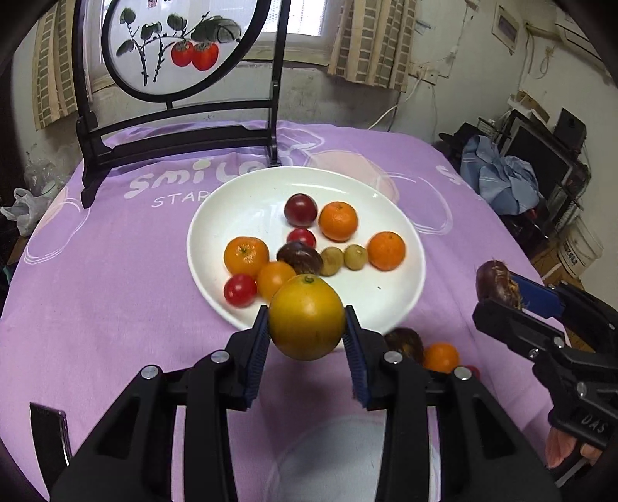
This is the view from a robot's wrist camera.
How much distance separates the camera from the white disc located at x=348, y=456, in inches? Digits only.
5.3

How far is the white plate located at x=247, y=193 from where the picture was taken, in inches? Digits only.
11.4

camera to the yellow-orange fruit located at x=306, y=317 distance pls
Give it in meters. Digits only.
0.096

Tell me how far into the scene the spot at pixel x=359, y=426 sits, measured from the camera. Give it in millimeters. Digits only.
153

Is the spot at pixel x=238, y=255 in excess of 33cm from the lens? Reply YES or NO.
NO

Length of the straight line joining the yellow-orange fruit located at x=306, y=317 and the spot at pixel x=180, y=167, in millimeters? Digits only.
361

